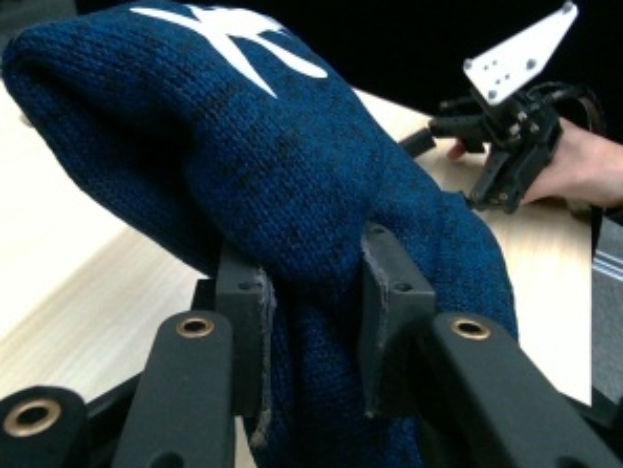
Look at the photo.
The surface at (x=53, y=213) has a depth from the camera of 34.7 cm.
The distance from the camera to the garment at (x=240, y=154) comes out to 8.4 cm.
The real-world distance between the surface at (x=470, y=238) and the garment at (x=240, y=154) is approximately 8.4 cm.
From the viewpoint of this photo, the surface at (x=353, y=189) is 9.5 cm away.
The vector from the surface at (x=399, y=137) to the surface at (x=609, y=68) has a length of 36.6 cm.
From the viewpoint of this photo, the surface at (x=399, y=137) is 50.9 cm away.
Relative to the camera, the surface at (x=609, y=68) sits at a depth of 66.1 cm.
